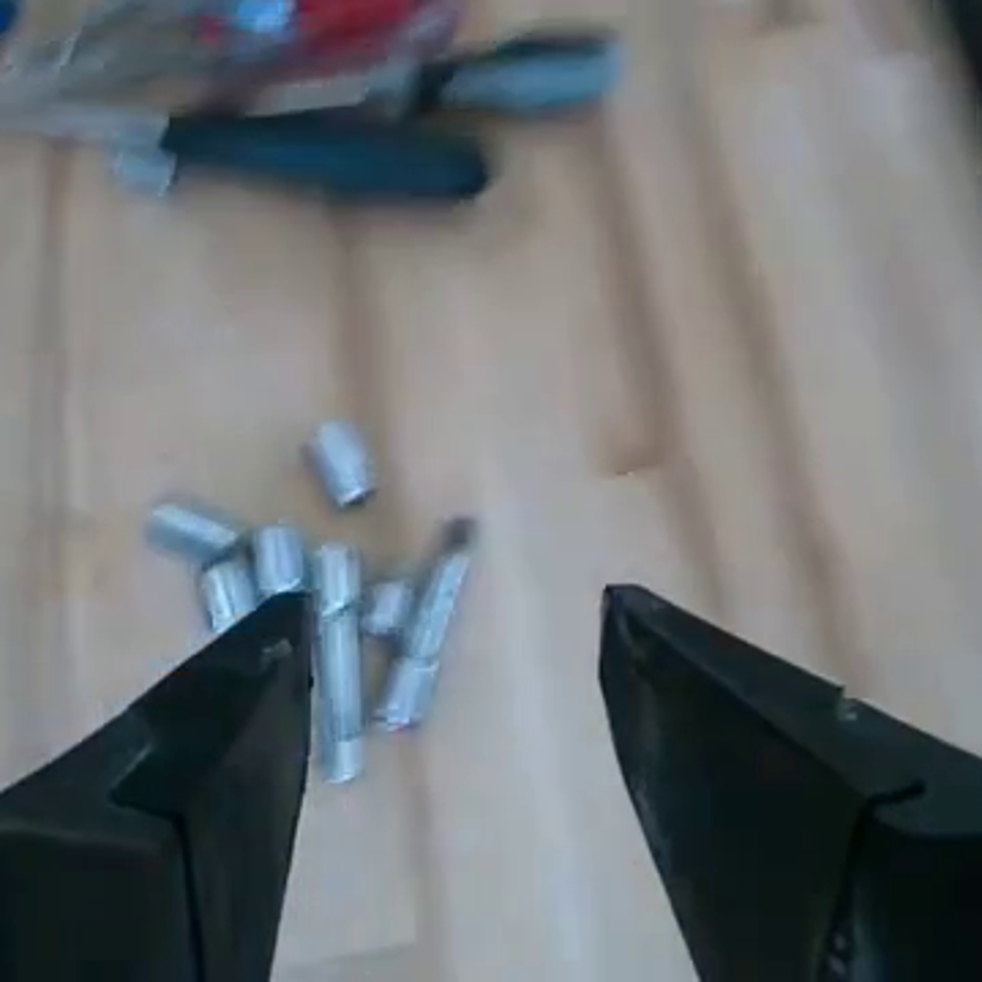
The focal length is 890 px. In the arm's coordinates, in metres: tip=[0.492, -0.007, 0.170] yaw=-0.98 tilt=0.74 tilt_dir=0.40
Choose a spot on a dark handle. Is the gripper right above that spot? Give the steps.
Dark handle: at (350, 159)
Where the gripper would land: (299, 744)
Gap right in the picture ≈ 0.007 m
Gap up in the picture ≈ 0.194 m
Picture right, in the arm's axes = (cos(yaw), sin(yaw)) = (cos(-0.98), sin(-0.98)) = (0.557, -0.830)
Picture up, in the arm's axes = (-sin(yaw), cos(yaw)) = (0.830, 0.557)
Move = gap right × picture right + gap up × picture up = 0.007 × (0.557, -0.830) + 0.194 × (0.830, 0.557) = (0.165, 0.102) m
New position = tip + move = (0.492, -0.007) + (0.165, 0.102) = (0.657, 0.095) m
Distance to move = √(0.165² + 0.102²) = 0.194 m
Lined up (within 0.02 m)? 0.194 ≥ 0.02, so no
